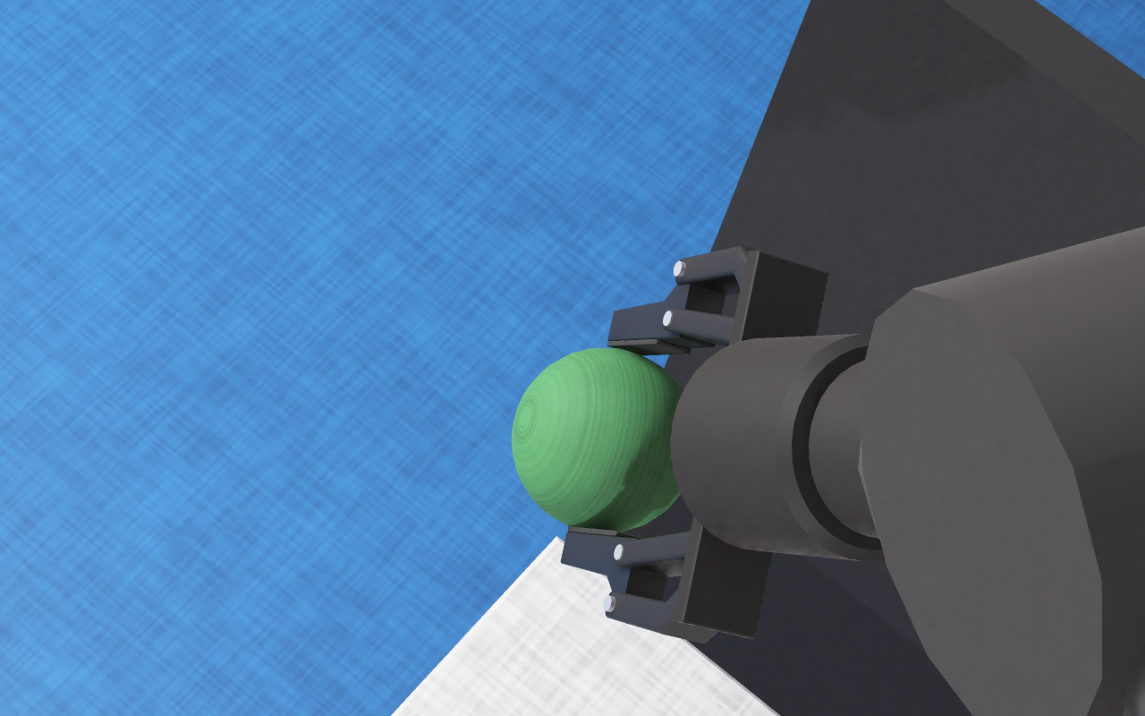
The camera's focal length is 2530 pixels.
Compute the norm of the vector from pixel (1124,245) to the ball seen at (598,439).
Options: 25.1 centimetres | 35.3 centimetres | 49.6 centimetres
25.1 centimetres
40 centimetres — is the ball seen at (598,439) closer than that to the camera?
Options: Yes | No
No
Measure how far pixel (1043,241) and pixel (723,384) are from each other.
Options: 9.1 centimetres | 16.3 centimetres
16.3 centimetres
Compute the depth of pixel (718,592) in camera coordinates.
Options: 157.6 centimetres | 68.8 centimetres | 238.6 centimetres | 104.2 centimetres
68.8 centimetres
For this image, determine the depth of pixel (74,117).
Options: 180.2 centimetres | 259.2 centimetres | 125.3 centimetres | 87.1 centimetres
180.2 centimetres
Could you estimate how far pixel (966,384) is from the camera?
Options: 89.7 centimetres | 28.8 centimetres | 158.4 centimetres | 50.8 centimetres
50.8 centimetres
